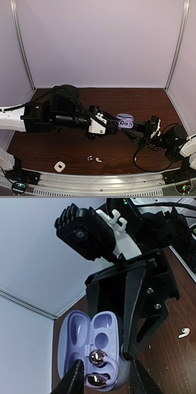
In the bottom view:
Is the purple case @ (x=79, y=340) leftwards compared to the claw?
Yes

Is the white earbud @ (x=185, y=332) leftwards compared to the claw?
No

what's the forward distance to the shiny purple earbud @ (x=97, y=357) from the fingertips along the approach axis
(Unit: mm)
13 millimetres

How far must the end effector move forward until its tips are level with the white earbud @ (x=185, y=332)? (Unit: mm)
197 millimetres

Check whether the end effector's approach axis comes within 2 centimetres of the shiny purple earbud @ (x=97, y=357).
Yes

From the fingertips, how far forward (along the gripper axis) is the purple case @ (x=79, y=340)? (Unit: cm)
3.1 centimetres

